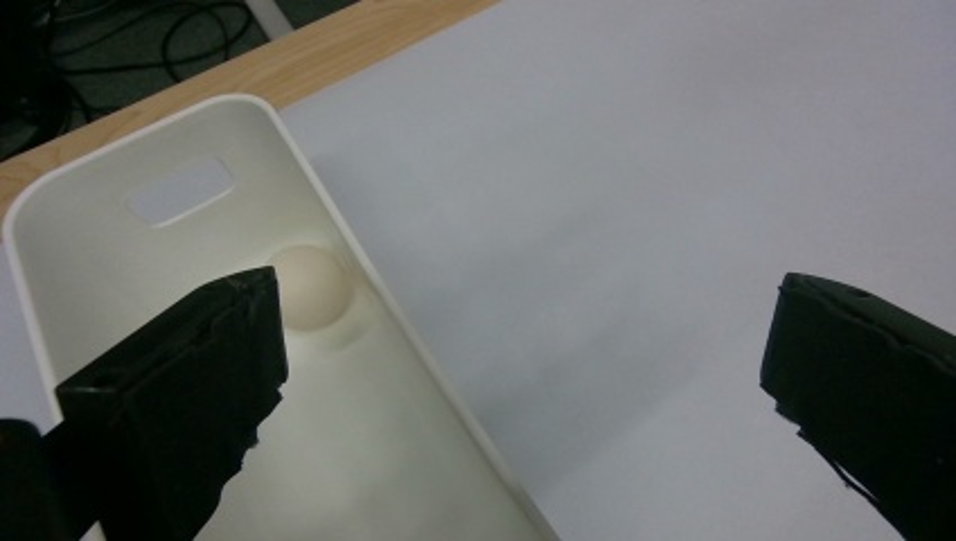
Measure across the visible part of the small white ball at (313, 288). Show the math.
Real span: about 4.0 cm
Edges: (303, 246), (322, 325)
Span in pixels = sqrt((322 - 303)^2 + (325 - 246)^2) = 81 px
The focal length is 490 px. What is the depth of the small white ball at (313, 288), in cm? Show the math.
Distance from the camera = focal length * real span / span in pixels = 490 * 4.0 / 81 = 24.2 cm
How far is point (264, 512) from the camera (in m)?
0.204
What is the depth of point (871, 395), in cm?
6.6
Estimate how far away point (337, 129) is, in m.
0.305
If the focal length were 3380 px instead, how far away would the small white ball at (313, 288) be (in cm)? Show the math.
Distance from the camera = focal length * real span / span in pixels = 3380 * 4.0 / 81 = 166.9 cm
